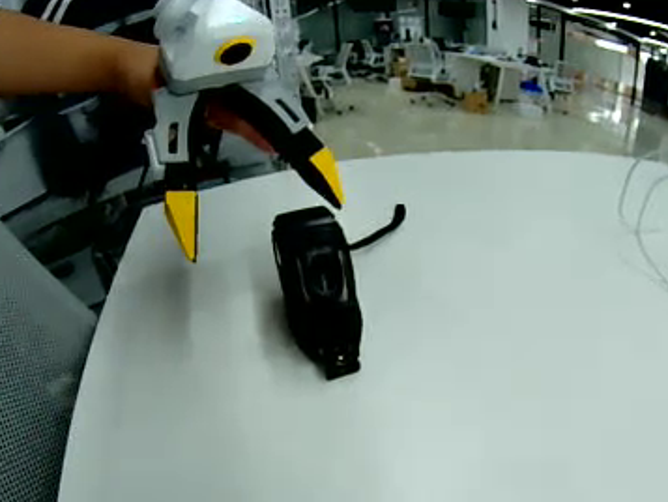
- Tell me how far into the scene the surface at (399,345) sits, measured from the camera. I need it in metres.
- Roughly 0.27 metres from the viewpoint.
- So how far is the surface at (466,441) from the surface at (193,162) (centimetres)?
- Best guess: 25 centimetres.
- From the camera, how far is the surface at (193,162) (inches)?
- Depth: 10 inches.
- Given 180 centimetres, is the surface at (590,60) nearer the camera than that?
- No
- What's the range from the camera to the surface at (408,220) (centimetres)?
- Roughly 42 centimetres.
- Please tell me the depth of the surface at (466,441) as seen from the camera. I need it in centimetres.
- It's about 20 centimetres away.
